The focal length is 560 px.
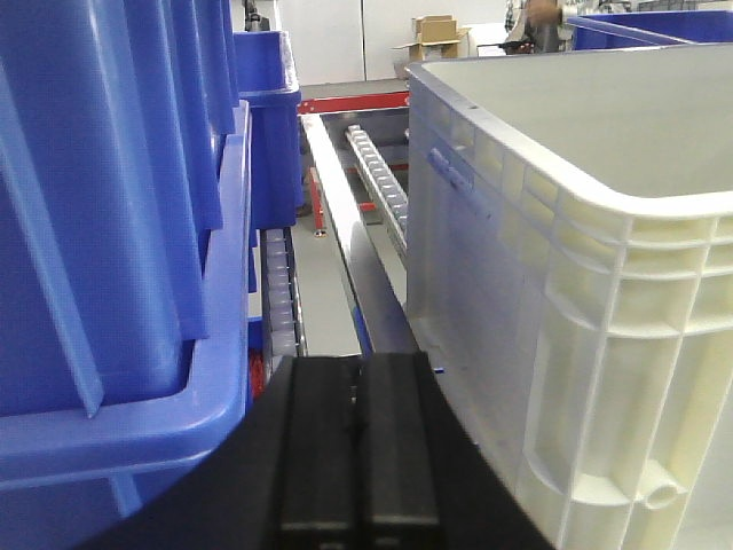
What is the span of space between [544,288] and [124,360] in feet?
0.551

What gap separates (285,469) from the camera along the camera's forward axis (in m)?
0.082

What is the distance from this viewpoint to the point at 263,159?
64.4 centimetres

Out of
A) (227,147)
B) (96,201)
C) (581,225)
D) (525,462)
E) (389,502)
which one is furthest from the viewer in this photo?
(227,147)

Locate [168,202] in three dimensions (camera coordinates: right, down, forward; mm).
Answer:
(-70, -18, 215)

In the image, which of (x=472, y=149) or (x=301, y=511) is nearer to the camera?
(x=301, y=511)

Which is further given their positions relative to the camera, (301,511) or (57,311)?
(57,311)

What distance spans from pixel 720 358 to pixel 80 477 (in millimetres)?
227

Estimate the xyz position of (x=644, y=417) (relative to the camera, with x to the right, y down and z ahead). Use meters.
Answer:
(0.119, 0.068, 0.233)

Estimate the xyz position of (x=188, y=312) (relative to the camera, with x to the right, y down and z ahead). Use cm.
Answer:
(-6.1, 2.3, 21.1)

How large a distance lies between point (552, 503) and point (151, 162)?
0.233 metres

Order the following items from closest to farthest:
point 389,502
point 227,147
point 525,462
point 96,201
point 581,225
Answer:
point 389,502 → point 96,201 → point 581,225 → point 525,462 → point 227,147

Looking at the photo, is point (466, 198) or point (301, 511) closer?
point (301, 511)

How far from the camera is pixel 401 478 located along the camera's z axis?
0.078m

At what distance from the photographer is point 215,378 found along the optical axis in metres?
0.197

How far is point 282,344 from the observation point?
49.3cm

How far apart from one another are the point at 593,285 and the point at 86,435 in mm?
186

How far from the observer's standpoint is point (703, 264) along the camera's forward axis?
19.5 cm

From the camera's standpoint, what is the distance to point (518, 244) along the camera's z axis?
0.272 metres

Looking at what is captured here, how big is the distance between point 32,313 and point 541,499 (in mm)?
237

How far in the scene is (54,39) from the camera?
0.492ft

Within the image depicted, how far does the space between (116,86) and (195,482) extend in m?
0.132

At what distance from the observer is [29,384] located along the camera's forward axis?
0.182 metres
